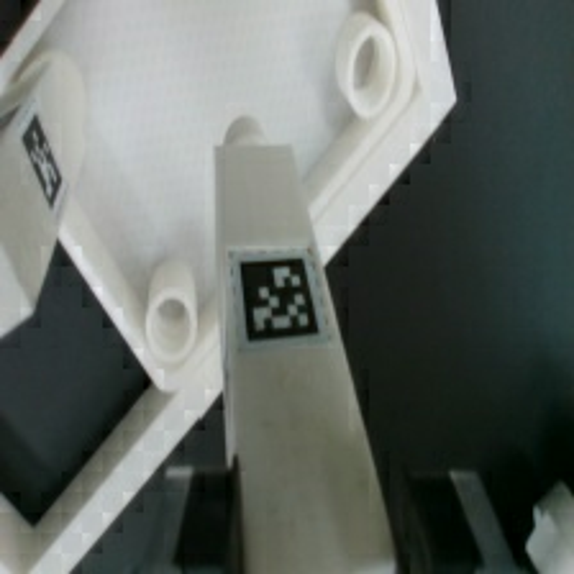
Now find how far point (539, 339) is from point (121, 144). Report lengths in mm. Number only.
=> 393
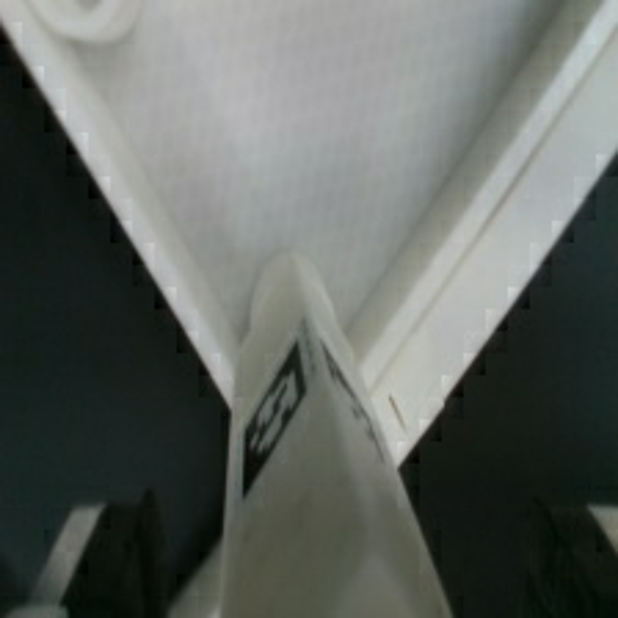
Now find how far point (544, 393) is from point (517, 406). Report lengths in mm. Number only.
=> 14
